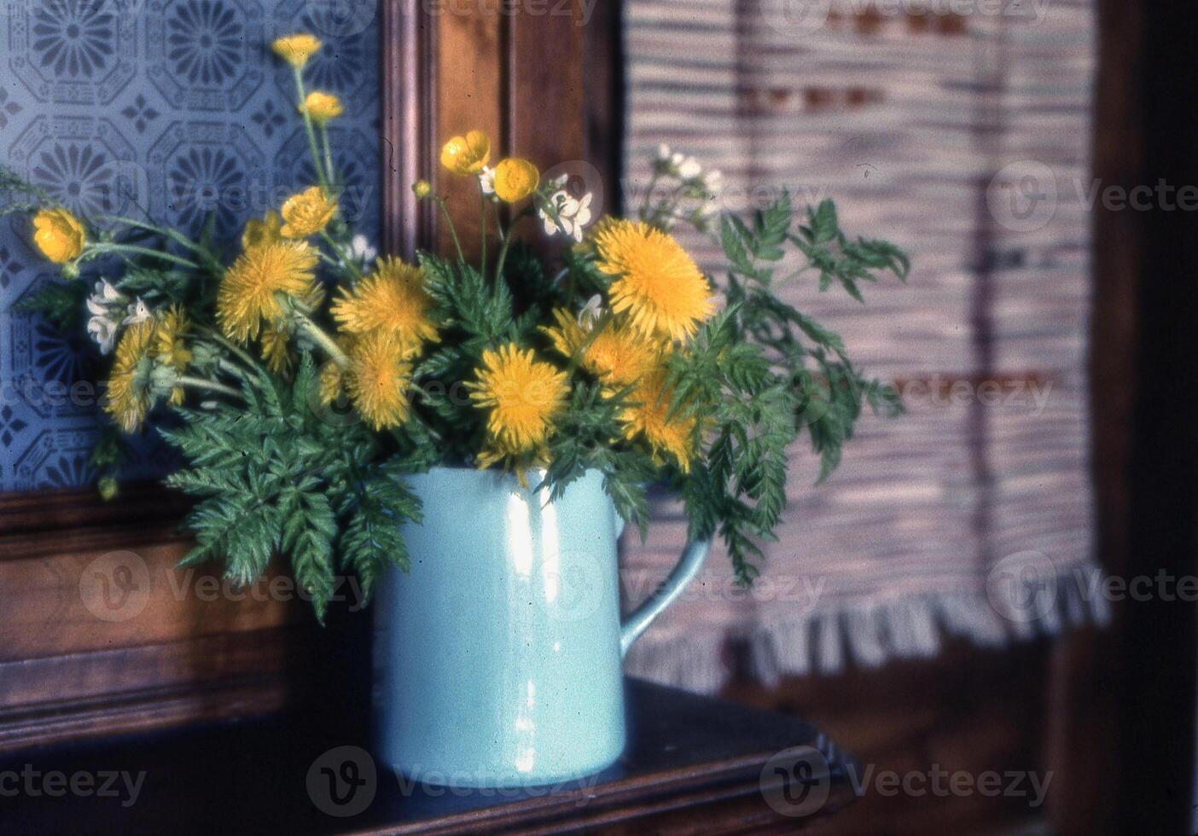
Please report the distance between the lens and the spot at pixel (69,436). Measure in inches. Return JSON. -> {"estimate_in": 36.4}
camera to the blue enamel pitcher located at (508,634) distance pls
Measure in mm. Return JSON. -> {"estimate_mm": 823}
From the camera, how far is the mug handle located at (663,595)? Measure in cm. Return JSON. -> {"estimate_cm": 89.5}
